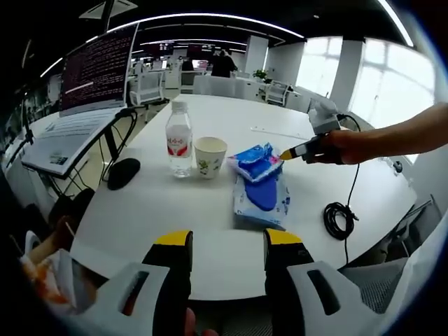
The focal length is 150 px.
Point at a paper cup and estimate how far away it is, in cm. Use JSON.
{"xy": [210, 156], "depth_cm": 29.8}
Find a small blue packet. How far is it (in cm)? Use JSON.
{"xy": [255, 162], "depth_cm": 36.5}
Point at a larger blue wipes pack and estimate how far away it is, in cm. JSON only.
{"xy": [262, 196], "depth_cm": 31.1}
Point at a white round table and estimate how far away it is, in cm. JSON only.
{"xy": [154, 206], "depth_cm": 26.1}
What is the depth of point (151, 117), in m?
2.34
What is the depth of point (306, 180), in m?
0.40
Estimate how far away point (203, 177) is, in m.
0.34
